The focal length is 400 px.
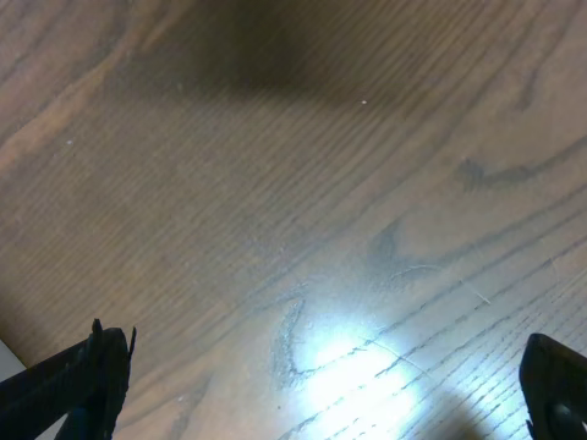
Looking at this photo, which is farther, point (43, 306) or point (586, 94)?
point (43, 306)

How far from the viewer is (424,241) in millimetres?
240

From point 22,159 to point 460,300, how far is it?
29.3 cm

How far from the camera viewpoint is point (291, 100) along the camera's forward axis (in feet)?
0.792

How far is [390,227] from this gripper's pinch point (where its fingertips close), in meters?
0.160

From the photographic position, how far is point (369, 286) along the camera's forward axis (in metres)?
0.248

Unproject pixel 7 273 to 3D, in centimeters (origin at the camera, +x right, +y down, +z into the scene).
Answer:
(-18.9, 3.5, 27.7)

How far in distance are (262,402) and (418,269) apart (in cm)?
13.5

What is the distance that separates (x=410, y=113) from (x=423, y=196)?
0.167 feet

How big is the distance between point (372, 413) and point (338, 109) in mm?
196

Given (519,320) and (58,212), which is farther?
(58,212)

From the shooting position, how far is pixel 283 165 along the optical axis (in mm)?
246

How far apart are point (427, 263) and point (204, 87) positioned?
17.5 centimetres

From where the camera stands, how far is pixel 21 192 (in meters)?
0.269

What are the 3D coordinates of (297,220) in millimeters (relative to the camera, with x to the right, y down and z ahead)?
(3, 0, 249)

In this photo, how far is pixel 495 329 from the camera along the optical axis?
0.790 feet

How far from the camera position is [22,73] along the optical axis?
0.261 metres

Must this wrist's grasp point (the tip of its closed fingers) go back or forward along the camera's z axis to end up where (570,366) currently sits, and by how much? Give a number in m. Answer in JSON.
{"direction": "back", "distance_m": 0.021}

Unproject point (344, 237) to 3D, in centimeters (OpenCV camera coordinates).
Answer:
(3.2, 1.1, 24.6)

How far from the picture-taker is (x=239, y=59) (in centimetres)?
24.3

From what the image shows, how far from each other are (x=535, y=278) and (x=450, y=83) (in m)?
0.130

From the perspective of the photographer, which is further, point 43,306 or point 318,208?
point 43,306

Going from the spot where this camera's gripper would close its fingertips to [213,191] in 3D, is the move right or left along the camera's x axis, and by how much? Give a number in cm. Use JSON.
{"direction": "left", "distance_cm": 5.7}

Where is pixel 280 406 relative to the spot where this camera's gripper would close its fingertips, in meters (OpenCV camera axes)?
(-0.015, 0.089, 0.169)

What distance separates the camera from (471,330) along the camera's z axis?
24.3 cm
